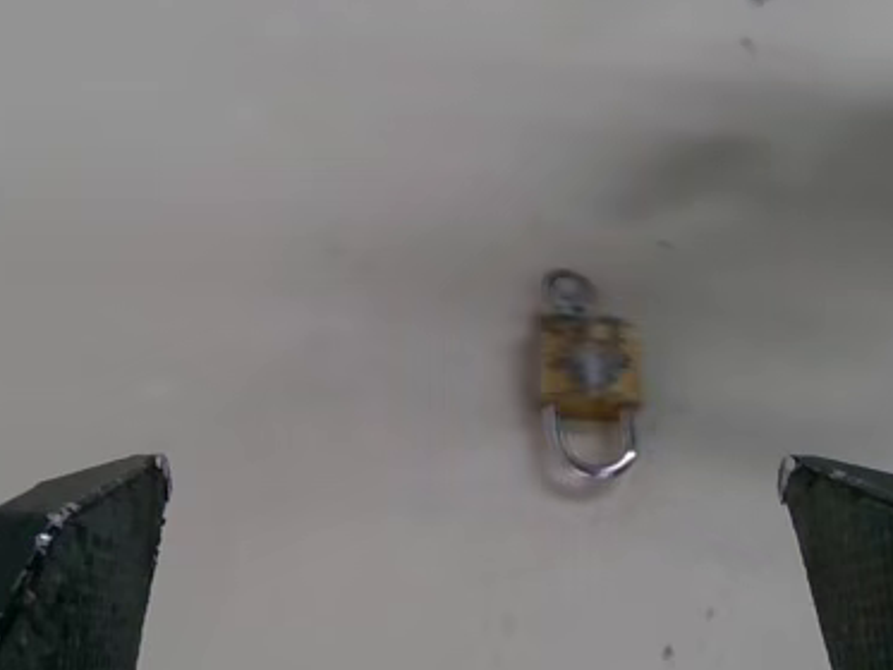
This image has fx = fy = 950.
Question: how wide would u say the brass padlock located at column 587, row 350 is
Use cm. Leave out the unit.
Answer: 2.2

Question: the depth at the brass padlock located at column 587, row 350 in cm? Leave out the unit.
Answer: 20.7

